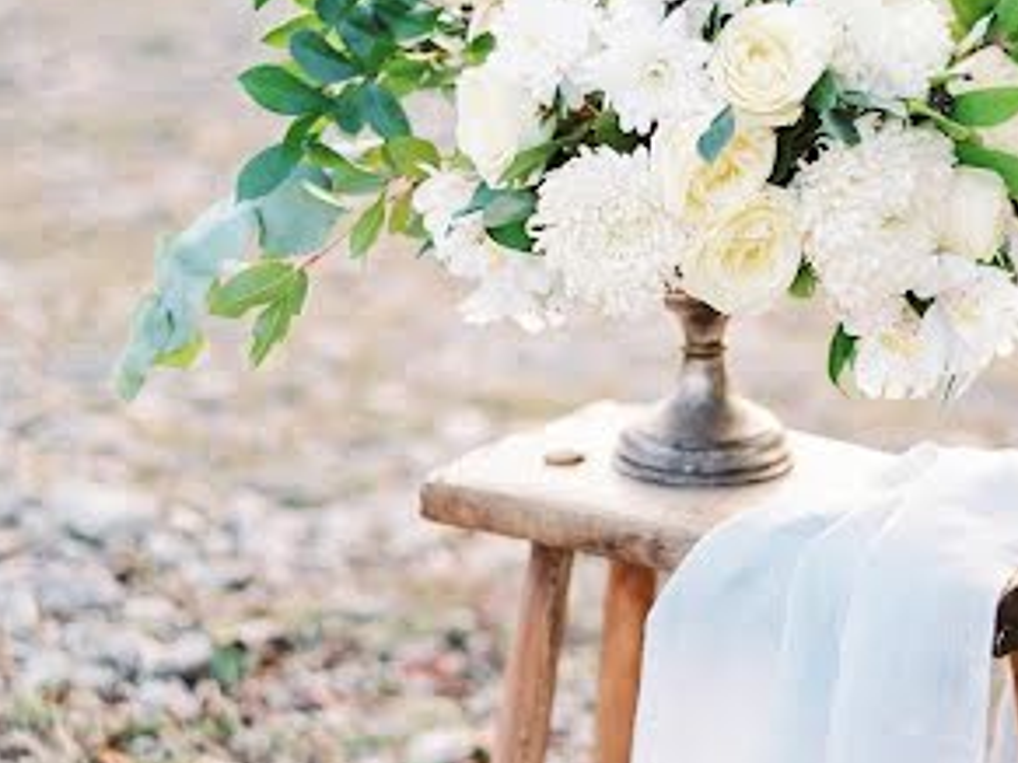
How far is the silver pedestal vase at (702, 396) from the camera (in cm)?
304.1
